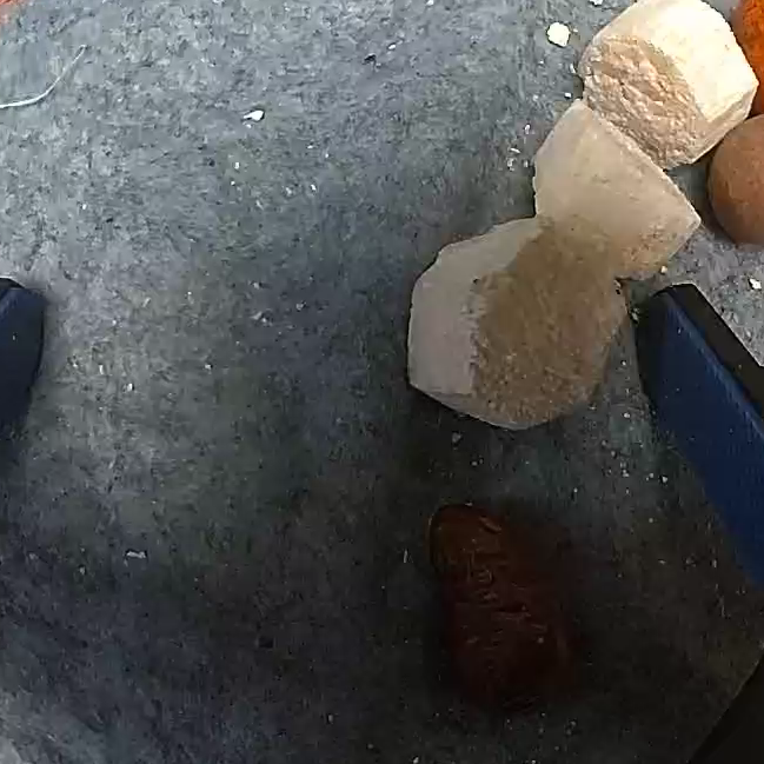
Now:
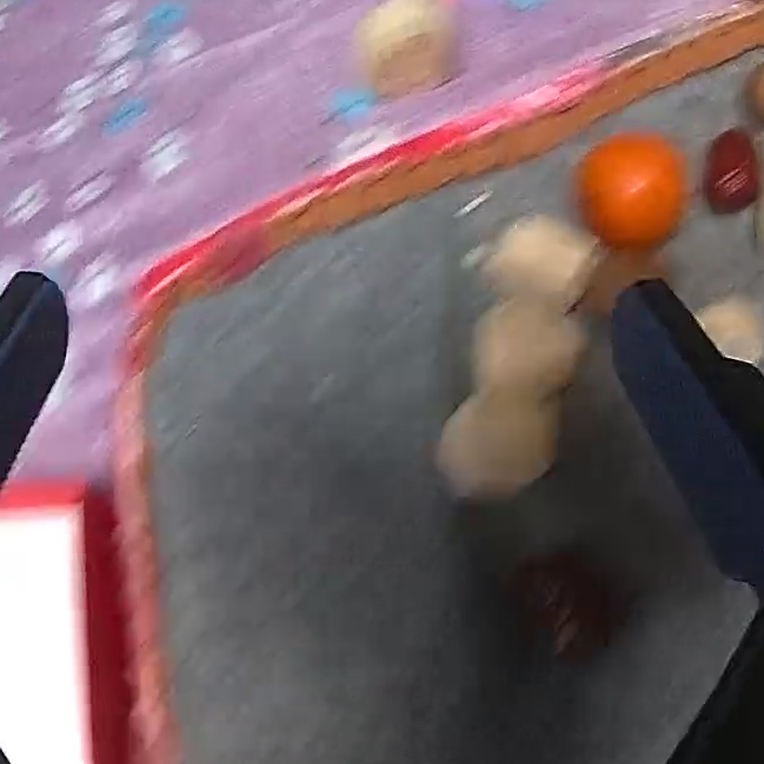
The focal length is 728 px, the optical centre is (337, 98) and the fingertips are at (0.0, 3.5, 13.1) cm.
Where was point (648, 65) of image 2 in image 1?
out of view
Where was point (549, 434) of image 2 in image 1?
[599, 347]
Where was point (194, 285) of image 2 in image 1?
out of view
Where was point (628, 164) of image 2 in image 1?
out of view
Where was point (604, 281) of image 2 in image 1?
[744, 148]
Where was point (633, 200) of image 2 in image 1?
out of view
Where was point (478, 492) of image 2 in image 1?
[460, 391]
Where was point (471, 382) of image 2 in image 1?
[506, 202]
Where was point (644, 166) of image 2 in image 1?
out of view
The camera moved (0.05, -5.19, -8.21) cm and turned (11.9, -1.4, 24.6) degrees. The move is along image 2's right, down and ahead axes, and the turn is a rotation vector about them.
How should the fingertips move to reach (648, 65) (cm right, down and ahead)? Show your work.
Match in image 1: out of view, so can't triangulate
Depth by eye ≈ 24.7 cm
Right of the camera ≈ 11.3 cm
Down from the camera ≈ -1.2 cm
Offset = (right, down, depth) - fingertips = (11.3, -1.2, 24.7) - (0.0, 3.5, 13.1) = (11.3, -4.7, 11.6) cm
Between the fingers? no
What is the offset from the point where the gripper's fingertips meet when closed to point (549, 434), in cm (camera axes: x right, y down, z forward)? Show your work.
Match in image 1: (599, 347)
Lens distortion: large, but it has little effect on this depth
Without the rotation = (599, 347) rotated by (-11.9, 1.4, -24.6) degrees = (762, 375)
Shift in x = 762 - 549 = 213 px
Pixels from centre = 762 - 337 = 425 px
Depth = (focal length · move right - pixels from centre · move ahead) / shift = (728 · 0.05 - 425 · (-8.21)) / 213 = (36.4 - (-3489.25)) / 213 = 3525.65 / 213 = 16.6 cm
Right of the camera ≈ 5.4 cm
Down from the camera ≈ 8.6 cm
Offset = (right, down, depth) - fingertips = (5.4, 8.6, 16.6) - (0.0, 3.5, 13.1) = (5.4, 5.1, 3.5) cm
Between the fingers? no
